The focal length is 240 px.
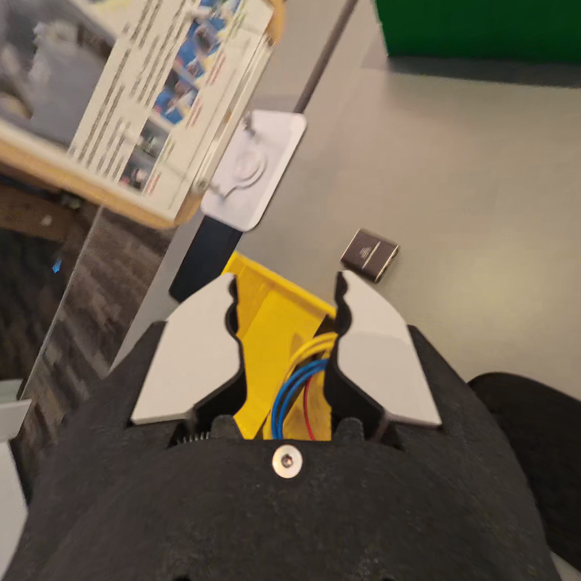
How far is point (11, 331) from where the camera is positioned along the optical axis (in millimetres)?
2832

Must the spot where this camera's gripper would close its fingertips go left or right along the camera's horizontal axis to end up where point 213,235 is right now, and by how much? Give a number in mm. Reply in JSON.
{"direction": "left", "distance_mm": 151}

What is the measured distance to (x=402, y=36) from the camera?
13.21 inches

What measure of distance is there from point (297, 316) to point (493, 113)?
0.360 metres

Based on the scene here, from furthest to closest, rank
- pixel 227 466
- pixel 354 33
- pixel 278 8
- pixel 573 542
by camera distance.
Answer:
pixel 354 33 → pixel 278 8 → pixel 573 542 → pixel 227 466

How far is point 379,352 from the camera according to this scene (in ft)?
0.261

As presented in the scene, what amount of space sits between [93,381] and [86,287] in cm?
84.3

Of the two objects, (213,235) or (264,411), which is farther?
(213,235)

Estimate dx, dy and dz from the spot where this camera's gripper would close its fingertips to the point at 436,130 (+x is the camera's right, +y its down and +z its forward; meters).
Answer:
(0.197, -0.205, 0.182)

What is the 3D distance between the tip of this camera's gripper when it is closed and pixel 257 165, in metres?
0.379

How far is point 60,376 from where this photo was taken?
6.979 ft

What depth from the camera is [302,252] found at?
1.274 ft

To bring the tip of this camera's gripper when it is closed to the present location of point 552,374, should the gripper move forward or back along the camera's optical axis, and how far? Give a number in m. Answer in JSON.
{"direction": "forward", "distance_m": 0.095}

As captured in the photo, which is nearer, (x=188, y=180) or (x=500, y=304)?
(x=500, y=304)

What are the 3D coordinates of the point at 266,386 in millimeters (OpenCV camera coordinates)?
(-37, 148, 375)

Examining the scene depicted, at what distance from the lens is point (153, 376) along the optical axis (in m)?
0.070

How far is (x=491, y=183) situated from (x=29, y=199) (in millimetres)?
3328

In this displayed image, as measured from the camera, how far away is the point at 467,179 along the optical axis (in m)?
0.300

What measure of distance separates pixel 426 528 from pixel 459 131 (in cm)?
41.4

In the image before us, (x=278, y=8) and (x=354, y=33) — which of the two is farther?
(x=354, y=33)

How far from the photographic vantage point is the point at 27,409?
2.319 meters

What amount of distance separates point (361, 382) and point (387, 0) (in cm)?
46.1

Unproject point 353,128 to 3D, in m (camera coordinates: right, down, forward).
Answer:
(0.100, -0.254, 0.383)

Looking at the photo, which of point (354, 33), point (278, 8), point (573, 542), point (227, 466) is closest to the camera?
point (227, 466)

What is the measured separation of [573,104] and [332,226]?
28.7 cm

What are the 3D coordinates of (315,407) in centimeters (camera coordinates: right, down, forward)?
(3.5, 16.0, 33.3)

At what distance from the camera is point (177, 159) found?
0.295 meters
